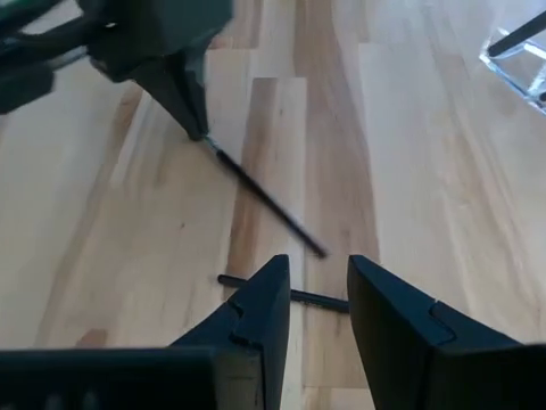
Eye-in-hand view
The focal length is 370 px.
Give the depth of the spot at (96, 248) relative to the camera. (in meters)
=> That's 0.224 meters.
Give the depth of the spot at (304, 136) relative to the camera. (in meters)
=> That's 0.266 meters.
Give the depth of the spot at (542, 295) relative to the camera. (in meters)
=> That's 0.189 meters.
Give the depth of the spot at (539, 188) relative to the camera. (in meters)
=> That's 0.227 meters.
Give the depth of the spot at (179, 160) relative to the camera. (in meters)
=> That's 0.260 meters.
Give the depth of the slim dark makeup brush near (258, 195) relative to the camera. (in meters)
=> That's 0.239 meters.
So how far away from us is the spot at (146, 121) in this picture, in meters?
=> The depth is 0.285 meters.
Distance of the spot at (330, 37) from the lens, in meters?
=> Depth: 0.333 meters.
